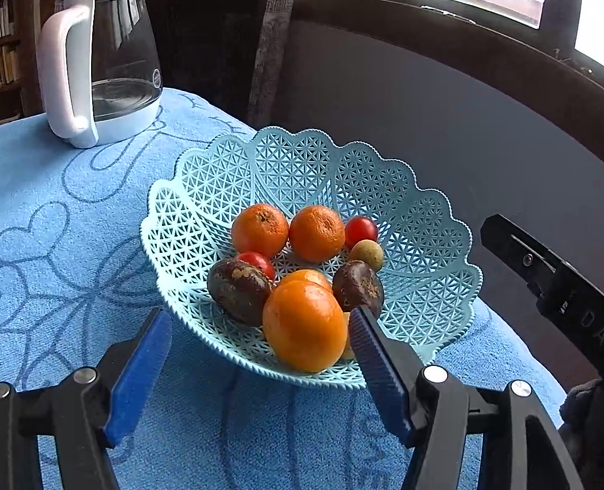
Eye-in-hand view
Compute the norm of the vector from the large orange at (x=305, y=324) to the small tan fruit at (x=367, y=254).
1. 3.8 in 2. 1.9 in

1. 3.8 in

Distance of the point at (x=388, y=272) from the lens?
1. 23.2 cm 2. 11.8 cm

1. 23.2 cm

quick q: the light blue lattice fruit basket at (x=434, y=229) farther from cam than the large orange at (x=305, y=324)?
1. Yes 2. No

1. Yes

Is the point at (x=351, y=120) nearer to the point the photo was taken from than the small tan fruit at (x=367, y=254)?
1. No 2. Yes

1. No

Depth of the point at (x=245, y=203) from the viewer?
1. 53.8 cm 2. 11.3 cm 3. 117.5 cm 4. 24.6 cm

4. 24.6 cm

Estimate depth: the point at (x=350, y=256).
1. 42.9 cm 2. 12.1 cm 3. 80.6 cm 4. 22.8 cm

4. 22.8 cm

